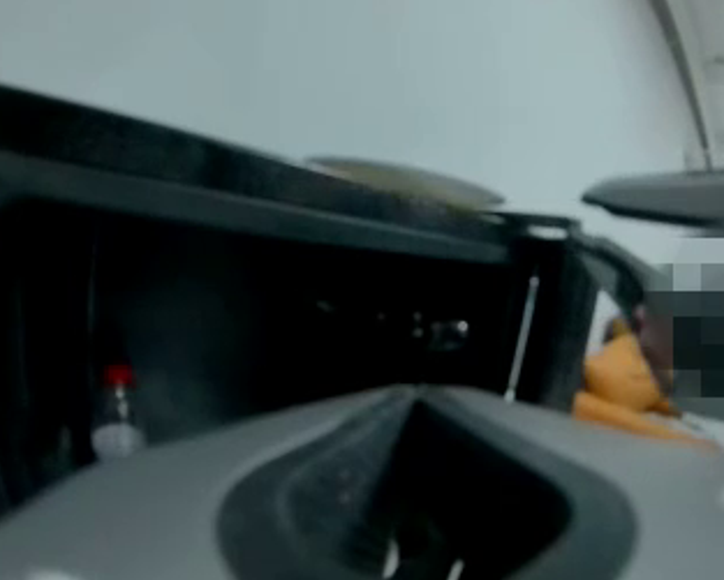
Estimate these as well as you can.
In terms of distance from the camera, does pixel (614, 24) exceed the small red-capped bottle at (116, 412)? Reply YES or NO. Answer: YES.
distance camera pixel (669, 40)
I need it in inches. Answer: 59.4 in.
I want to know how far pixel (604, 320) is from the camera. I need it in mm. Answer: 1431 mm.
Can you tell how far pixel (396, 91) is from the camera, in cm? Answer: 54.8 cm.
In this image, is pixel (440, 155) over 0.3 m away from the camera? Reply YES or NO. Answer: YES.
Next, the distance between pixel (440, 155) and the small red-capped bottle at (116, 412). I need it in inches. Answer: 26.0 in.
